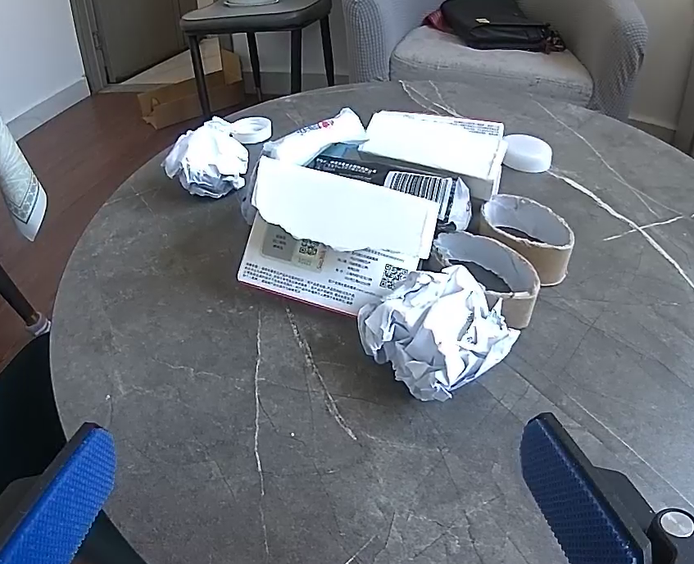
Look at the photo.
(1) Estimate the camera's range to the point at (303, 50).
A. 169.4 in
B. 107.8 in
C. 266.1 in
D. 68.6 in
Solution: D.
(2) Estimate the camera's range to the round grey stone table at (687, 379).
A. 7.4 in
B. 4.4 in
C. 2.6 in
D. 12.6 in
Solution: A.
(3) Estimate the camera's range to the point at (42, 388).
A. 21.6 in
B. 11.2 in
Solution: A.
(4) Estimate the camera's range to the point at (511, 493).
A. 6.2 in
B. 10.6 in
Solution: A.
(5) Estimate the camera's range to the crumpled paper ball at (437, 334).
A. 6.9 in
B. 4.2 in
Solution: A.
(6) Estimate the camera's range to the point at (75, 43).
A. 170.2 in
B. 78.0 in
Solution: B.
